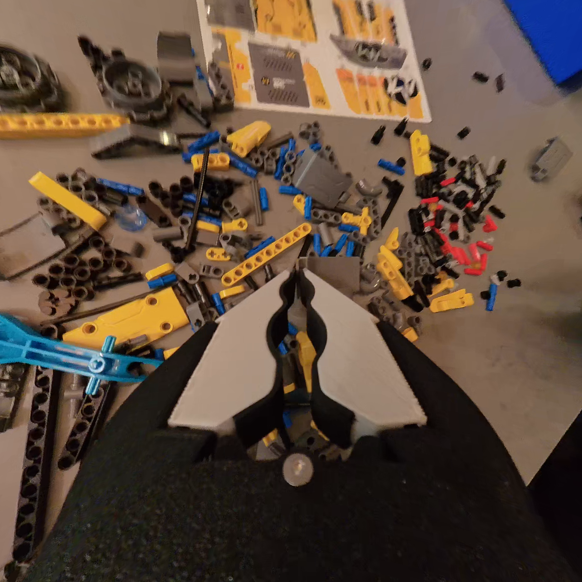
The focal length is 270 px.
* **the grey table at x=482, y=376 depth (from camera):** 8.3 in
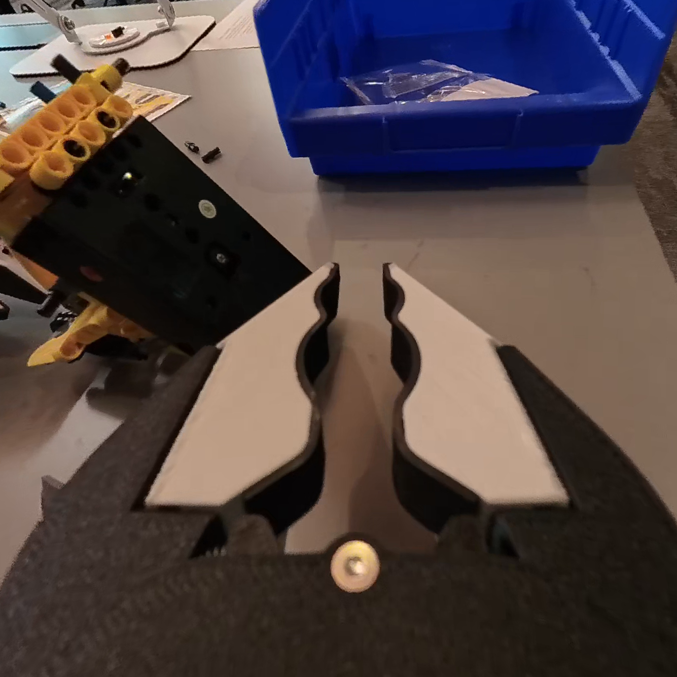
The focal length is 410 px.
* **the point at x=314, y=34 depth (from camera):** 11.5 in
